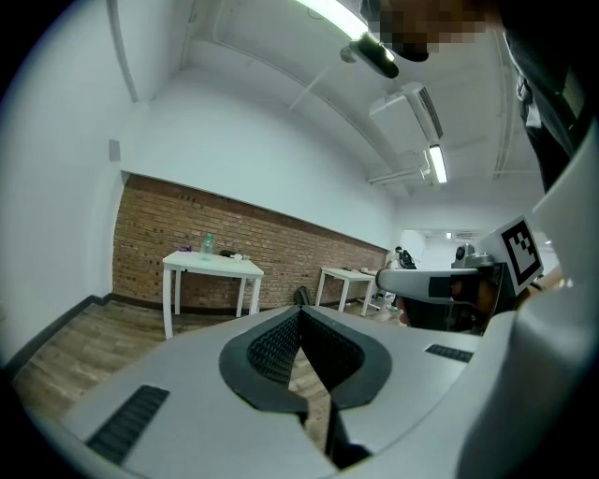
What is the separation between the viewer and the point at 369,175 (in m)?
2.964

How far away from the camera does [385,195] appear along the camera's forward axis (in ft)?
11.256

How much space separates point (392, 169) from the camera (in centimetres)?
265.5

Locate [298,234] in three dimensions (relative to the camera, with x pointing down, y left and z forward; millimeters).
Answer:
(-60, 20, 2126)

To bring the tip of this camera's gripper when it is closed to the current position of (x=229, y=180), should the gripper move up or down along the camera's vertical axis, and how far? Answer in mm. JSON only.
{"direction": "up", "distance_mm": 710}

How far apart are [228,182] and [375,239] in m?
3.238

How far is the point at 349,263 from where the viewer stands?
2.848 meters

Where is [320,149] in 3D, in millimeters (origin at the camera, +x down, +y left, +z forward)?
(-1495, -353, 2130)

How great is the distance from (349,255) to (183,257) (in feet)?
8.982

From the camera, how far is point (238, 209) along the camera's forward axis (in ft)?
5.380

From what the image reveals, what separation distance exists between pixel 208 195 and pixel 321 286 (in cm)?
216.2

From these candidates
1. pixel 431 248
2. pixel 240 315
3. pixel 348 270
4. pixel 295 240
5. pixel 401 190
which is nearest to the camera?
pixel 240 315

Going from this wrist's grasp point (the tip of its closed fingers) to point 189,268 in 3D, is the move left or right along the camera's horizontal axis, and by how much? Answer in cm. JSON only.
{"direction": "left", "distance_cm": 84.4}

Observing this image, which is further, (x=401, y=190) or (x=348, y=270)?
(x=401, y=190)

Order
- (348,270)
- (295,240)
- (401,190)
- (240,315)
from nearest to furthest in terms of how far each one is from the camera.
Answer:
(240,315)
(295,240)
(348,270)
(401,190)

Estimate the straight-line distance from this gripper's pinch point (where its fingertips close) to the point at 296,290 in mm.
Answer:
2182

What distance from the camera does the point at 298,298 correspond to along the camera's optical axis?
206.4 centimetres

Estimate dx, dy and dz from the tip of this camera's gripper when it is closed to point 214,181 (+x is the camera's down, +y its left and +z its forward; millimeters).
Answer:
(-679, 929, 1239)

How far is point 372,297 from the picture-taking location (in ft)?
11.205

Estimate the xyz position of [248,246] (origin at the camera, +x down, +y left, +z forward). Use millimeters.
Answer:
(104, 644, 1729)

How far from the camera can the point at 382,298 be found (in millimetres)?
3459

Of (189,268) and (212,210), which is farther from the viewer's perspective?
(212,210)

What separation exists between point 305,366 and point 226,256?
4.516ft

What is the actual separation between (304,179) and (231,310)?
2.072 m

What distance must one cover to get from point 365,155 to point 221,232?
3.032m

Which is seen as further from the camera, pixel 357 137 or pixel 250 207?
pixel 357 137

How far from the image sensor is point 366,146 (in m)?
2.309
